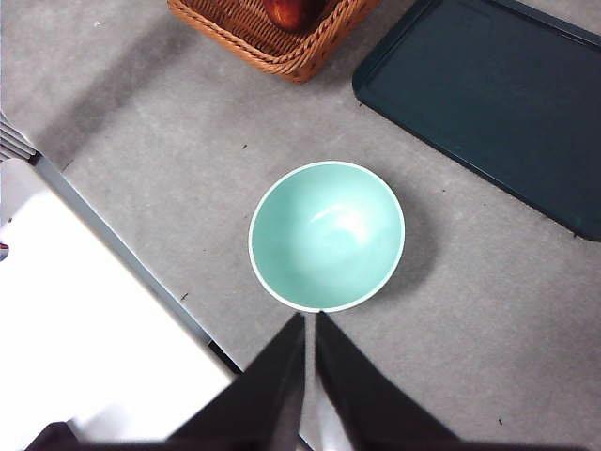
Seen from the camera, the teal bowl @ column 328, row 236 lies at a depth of 0.374 m.
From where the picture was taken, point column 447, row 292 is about 0.336 m away.
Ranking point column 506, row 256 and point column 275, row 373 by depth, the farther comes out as point column 506, row 256.
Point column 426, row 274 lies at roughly 0.345 m from the camera.
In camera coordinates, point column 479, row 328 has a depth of 0.321 m.
